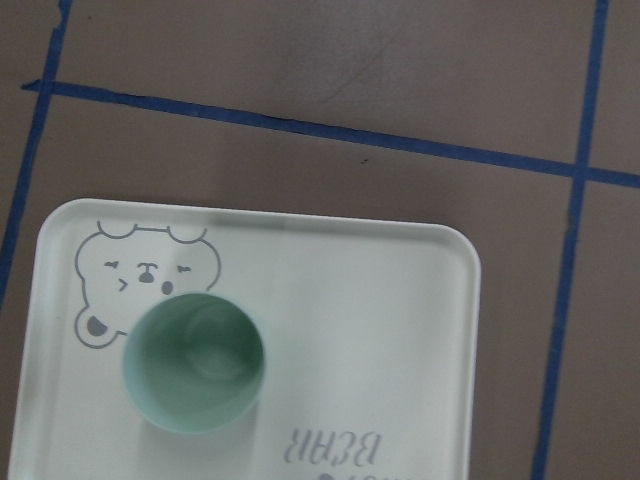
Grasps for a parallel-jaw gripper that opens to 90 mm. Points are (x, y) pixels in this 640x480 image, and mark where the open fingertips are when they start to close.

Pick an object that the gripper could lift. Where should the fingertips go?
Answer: [[120, 406], [206, 374]]

